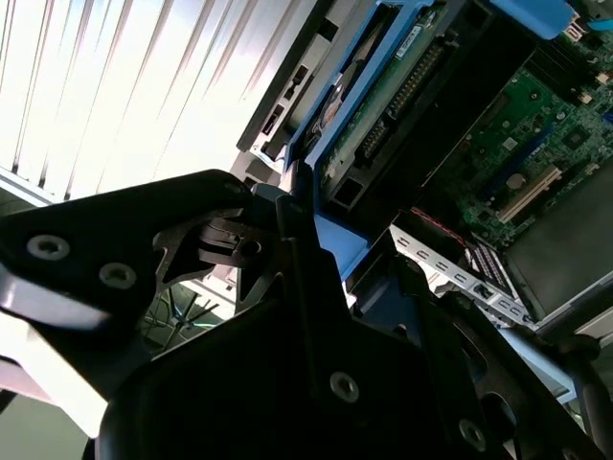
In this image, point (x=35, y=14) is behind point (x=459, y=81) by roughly 329 mm.
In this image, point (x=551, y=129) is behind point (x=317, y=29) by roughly 157 mm.
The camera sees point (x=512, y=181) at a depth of 447 mm.
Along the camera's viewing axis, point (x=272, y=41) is 424 mm out.
